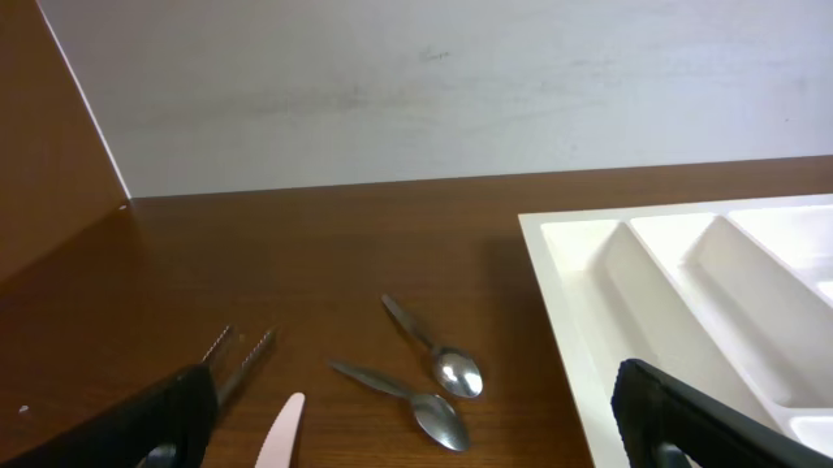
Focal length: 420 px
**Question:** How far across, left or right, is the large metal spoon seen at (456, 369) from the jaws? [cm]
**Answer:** 2.7 right

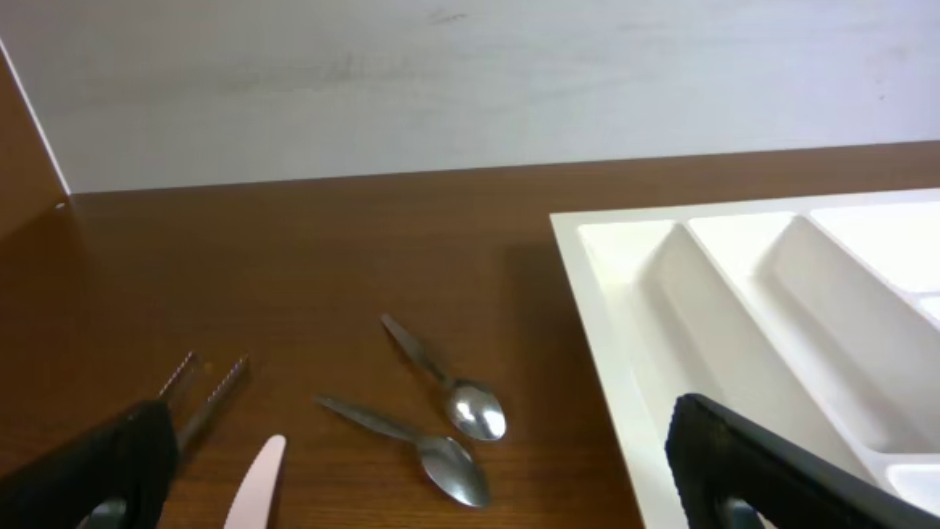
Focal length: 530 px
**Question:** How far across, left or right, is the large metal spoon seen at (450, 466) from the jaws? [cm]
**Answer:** 1.3 right

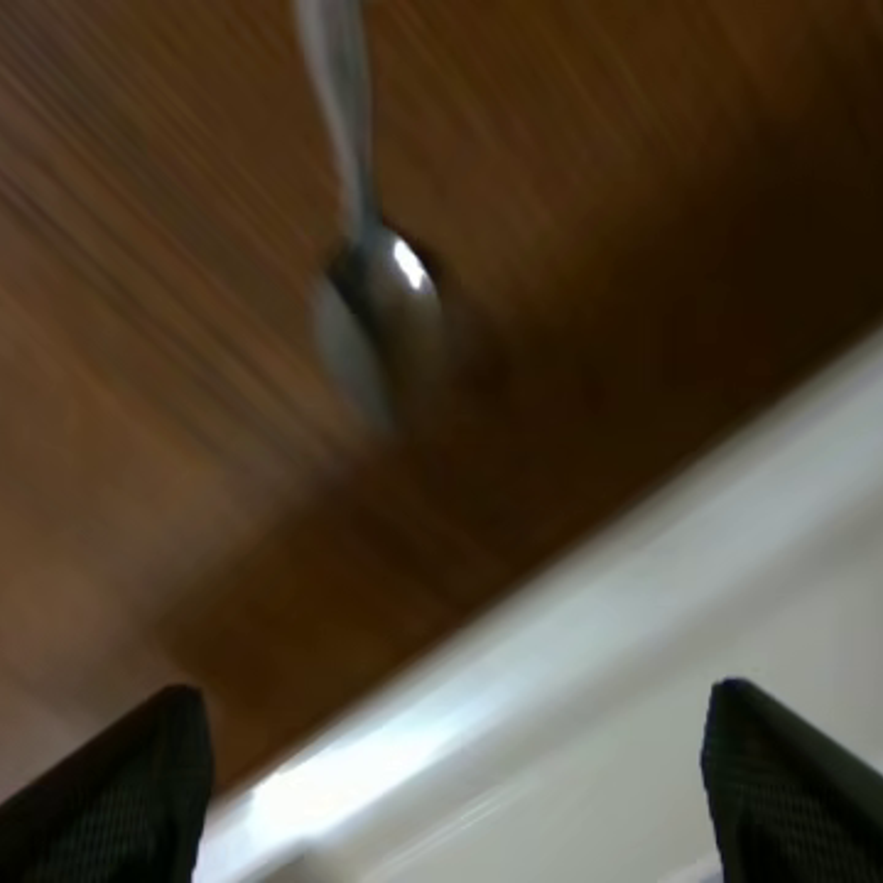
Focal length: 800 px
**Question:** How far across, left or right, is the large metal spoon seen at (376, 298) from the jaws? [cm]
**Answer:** 1.9 left

